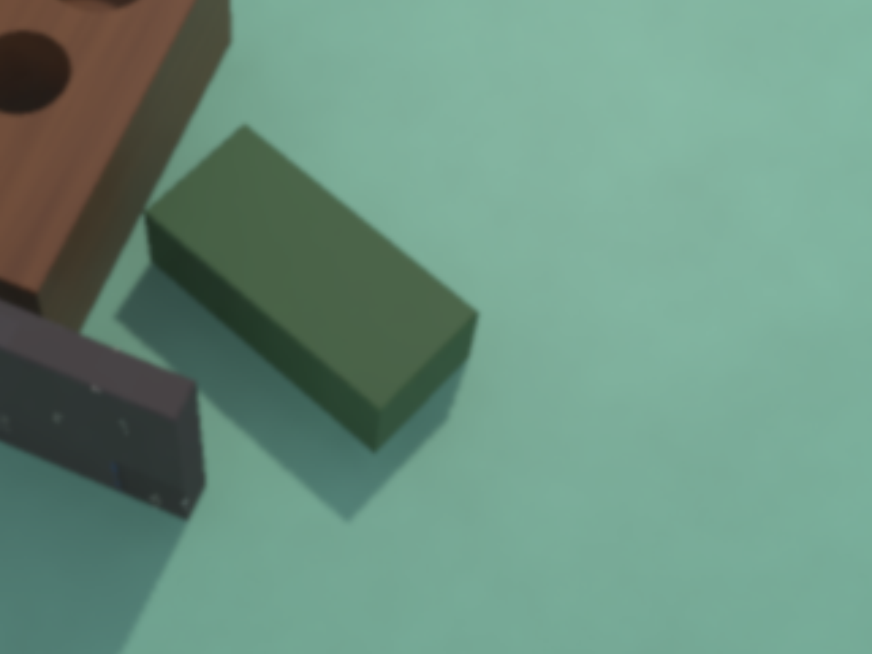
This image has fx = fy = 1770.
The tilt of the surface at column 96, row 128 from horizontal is 0°.
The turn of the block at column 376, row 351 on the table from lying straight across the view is 41°.
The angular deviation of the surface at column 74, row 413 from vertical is 0°.
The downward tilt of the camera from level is 64°.
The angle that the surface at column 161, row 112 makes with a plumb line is 0°.
